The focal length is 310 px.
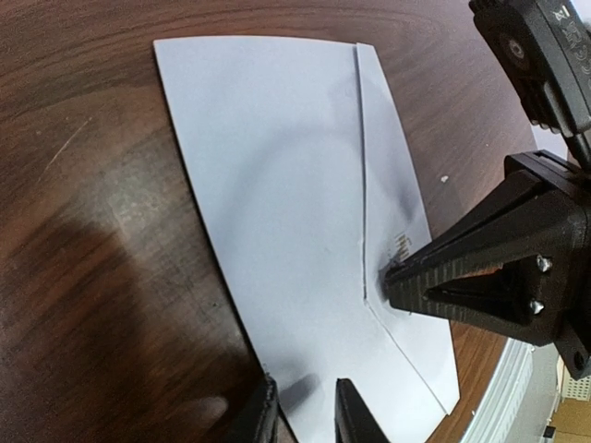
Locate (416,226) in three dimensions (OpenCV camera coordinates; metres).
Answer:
(0.056, -0.002, 0.148)

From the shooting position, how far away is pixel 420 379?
144mm

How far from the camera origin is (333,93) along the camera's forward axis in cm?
12.2

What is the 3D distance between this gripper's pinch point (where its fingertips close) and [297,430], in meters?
0.021

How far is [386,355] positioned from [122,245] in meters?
0.114

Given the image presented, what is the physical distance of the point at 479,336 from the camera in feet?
0.637

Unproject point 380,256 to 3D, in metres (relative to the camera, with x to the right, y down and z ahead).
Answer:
(0.033, 0.011, 0.130)

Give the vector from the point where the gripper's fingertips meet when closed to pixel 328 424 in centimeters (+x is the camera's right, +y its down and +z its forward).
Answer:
(0.9, 2.3, 1.3)

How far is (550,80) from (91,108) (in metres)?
0.138

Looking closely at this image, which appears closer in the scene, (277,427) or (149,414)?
(149,414)

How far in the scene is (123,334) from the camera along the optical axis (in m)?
0.071

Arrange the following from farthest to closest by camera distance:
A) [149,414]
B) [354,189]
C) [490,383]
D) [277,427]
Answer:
1. [490,383]
2. [354,189]
3. [277,427]
4. [149,414]

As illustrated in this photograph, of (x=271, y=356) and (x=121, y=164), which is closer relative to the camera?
(x=121, y=164)

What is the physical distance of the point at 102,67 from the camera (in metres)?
0.070

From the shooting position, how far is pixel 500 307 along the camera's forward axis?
114 mm

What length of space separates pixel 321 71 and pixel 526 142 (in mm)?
376

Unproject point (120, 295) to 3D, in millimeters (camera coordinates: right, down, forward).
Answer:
(-48, 17, 72)

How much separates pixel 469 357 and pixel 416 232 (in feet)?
0.368

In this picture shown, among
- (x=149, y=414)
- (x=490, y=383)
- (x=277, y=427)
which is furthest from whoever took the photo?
(x=490, y=383)

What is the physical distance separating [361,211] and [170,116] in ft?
0.263

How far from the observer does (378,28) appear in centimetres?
15.0

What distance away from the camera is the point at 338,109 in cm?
12.2

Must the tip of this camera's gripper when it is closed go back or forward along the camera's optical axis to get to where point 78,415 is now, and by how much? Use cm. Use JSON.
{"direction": "back", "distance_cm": 3.4}

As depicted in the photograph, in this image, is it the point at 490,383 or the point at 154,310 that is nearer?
the point at 154,310

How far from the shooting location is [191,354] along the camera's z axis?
81 millimetres

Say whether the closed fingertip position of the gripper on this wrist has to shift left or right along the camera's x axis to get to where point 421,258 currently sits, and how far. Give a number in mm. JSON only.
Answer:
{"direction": "right", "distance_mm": 46}

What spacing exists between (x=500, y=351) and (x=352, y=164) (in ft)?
0.759
